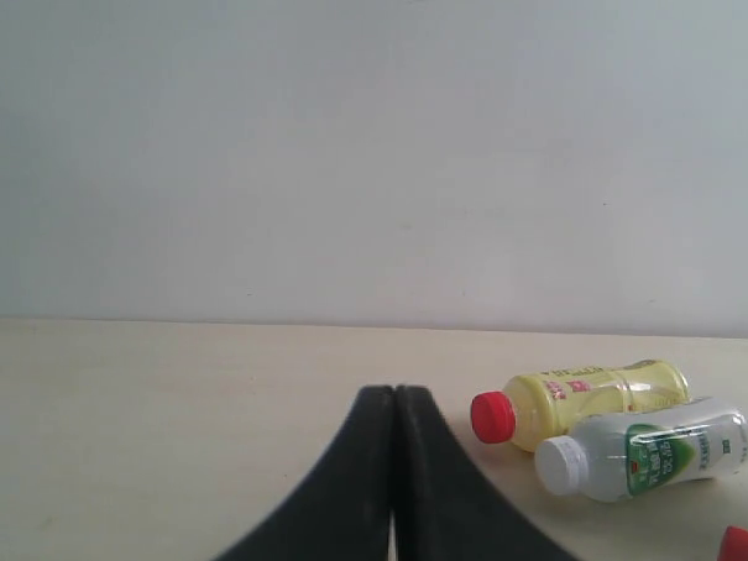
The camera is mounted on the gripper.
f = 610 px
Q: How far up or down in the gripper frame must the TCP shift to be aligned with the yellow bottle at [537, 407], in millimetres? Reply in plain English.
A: The up/down offset of the yellow bottle at [537, 407] from the tool axis, in the tool frame, is 203 millimetres down.
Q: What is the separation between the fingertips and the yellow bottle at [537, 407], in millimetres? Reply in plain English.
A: The distance separating the yellow bottle at [537, 407] from the fingertips is 394 millimetres.
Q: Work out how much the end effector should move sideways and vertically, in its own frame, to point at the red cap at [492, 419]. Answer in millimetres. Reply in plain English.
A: Aligning the claw with the red cap at [492, 419] in the gripper frame takes 78 millimetres right and 214 millimetres down.
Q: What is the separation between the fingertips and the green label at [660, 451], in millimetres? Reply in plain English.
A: The distance separating the green label at [660, 451] from the fingertips is 393 millimetres.
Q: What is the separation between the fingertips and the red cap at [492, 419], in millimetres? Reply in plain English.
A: The distance separating the red cap at [492, 419] from the fingertips is 389 millimetres.
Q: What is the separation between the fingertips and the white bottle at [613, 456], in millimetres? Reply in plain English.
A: The distance separating the white bottle at [613, 456] from the fingertips is 367 millimetres.
